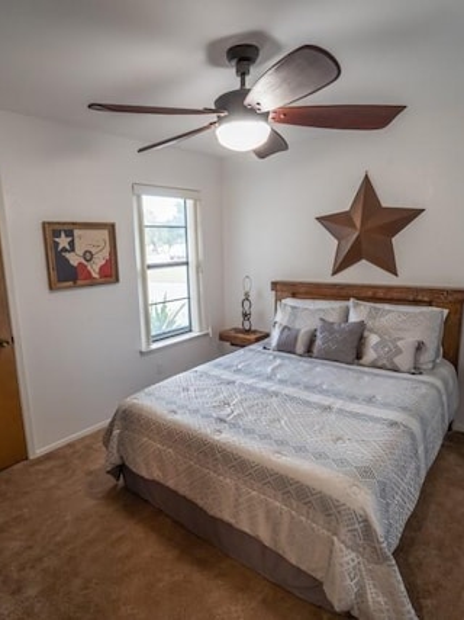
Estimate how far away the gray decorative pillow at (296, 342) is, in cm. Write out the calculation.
Endpoints: (273, 338), (312, 343)
Actual span ≈ 32.3 cm
Span in pixels = √((312 − 273)² + (343 − 338)²) = 39 px
Focal length ≈ 380 px
Distance = focal length × actual span / span in pixels = 380 × 32.3 / 39 = 314.7 cm
